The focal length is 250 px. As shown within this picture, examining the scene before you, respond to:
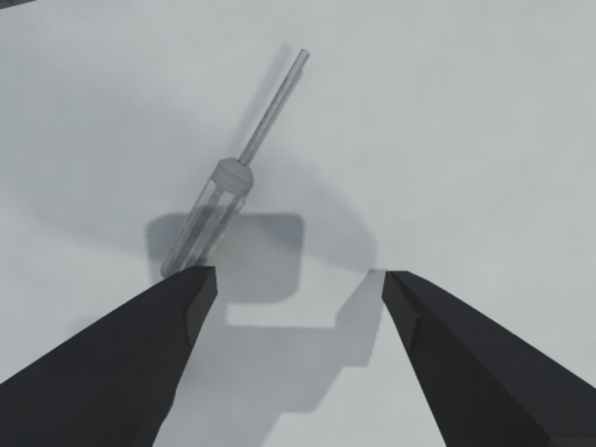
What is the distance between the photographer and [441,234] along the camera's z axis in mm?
112

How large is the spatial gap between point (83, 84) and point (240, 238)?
0.08 metres

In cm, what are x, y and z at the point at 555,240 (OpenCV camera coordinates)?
(11.6, 0.8, 11.2)

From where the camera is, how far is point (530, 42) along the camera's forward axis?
0.09m

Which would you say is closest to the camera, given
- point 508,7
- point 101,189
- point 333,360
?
point 508,7

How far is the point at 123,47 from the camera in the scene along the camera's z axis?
8.9 centimetres

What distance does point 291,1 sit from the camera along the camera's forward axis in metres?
0.09

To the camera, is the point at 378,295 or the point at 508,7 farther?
the point at 378,295

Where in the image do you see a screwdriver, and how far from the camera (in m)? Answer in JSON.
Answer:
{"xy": [222, 193], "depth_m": 0.091}

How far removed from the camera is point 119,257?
0.12 metres

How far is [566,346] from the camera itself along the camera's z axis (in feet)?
0.43

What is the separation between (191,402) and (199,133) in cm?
15.3

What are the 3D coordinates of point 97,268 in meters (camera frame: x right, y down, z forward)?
(-0.096, 0.021, 0.119)

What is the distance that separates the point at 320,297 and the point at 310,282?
0.033 feet

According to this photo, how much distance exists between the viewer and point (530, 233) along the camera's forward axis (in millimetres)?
111

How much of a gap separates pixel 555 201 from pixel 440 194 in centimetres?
5.0

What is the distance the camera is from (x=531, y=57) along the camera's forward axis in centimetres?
8.9

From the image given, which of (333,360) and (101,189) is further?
(333,360)
